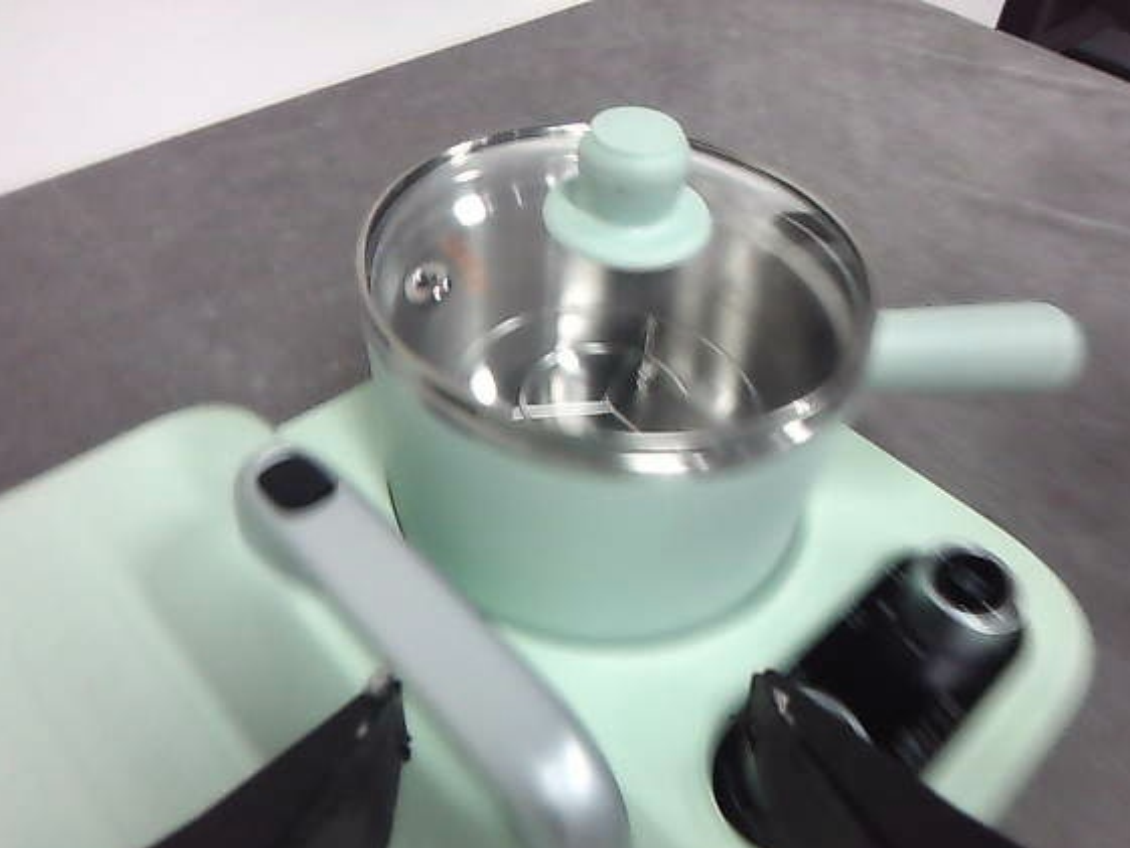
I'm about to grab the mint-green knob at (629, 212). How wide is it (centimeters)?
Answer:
4.2
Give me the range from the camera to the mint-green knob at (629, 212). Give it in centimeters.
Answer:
25.6
